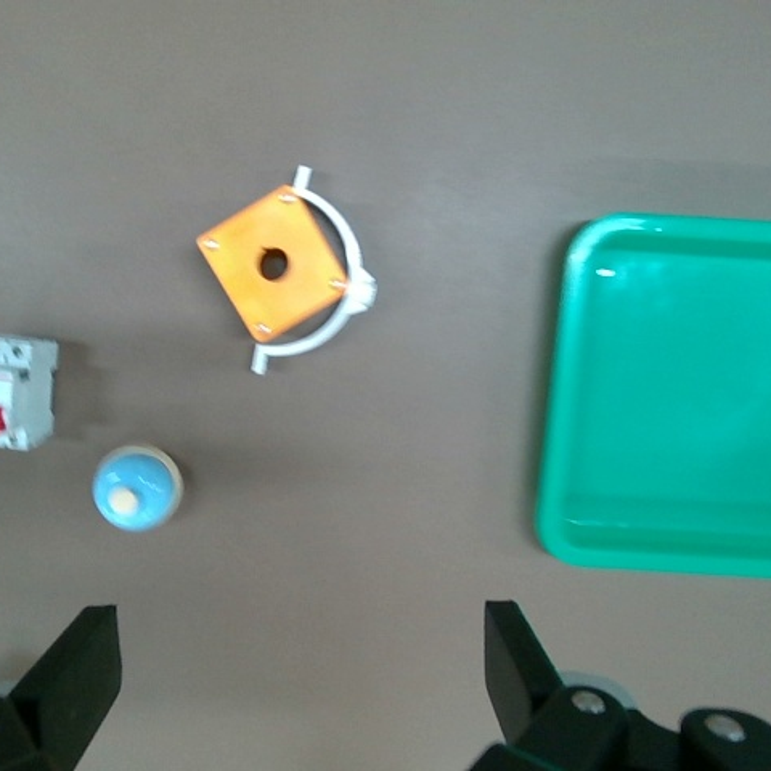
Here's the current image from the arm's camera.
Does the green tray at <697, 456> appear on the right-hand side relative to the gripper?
yes
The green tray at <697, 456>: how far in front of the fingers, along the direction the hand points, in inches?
It's 12.5 inches.
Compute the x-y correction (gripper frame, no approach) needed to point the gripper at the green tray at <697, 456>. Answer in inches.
Move the gripper 11.5 inches right and 1.2 inches down.
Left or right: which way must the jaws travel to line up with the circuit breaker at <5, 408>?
Left, as far as I can tell.
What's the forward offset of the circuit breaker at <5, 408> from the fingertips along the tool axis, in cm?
It's 26.4 centimeters.
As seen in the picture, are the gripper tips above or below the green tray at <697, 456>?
In the picture, the gripper tips are below the green tray at <697, 456>.
